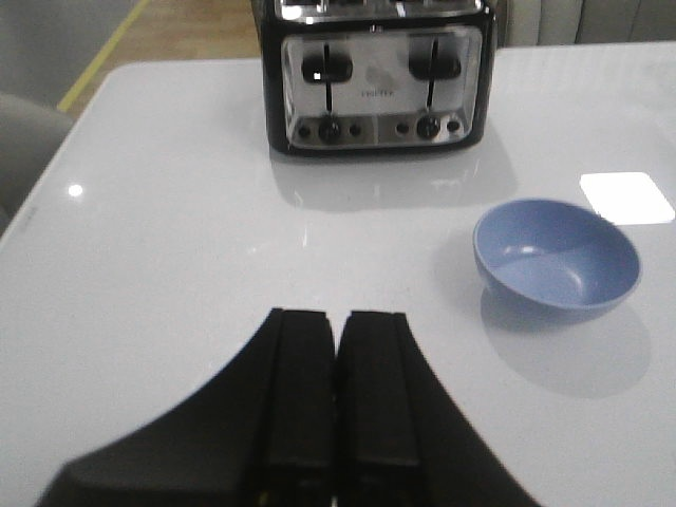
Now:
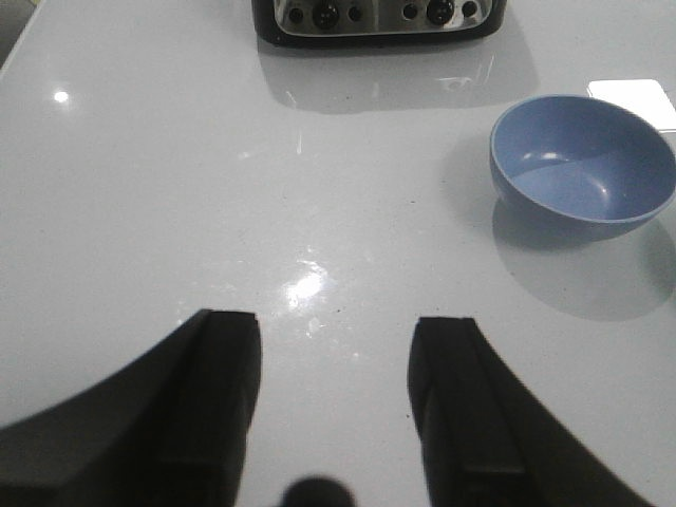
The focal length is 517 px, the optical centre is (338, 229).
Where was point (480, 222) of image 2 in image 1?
[469, 308]
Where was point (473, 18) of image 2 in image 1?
[457, 134]
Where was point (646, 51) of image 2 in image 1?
[612, 159]
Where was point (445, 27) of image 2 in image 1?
[433, 141]
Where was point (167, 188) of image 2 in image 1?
[186, 278]
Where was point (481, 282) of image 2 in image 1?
[471, 363]
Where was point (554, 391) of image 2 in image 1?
[542, 465]
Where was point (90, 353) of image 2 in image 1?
[110, 429]
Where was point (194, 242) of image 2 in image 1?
[209, 326]
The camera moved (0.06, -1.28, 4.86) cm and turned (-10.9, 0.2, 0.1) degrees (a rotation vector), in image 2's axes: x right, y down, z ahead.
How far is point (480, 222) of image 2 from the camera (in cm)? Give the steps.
In image 1: (469, 308)
Lens distortion: small
Without the rotation = (469, 308) rotated by (10.9, -0.2, -0.1) degrees = (466, 209)
Shift in x = 466 - 480 = -14 px
Pixels from centre = 466 - 338 = 128 px
Depth = (focal length * move right - pixels from centre * move ahead) / shift = (517 * 0.06 - 128 * 4.86) / (-14) = (31.02 - 622.08) / (-14) = -591.06 / (-14) = 42.2 cm
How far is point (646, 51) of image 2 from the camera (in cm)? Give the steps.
In image 1: (612, 159)
Lens distortion: small
Without the rotation = (612, 159) rotated by (10.9, -0.2, -0.1) degrees = (622, 55)
Shift in x = 622 - 646 = -24 px
Pixels from centre = 622 - 338 = 284 px
Depth = (focal length * move right - pixels from centre * move ahead) / shift = (517 * 0.06 - 284 * 4.86) / (-24) = (31.02 - 1380.24) / (-24) = -1349.22 / (-24) = 56.2 cm
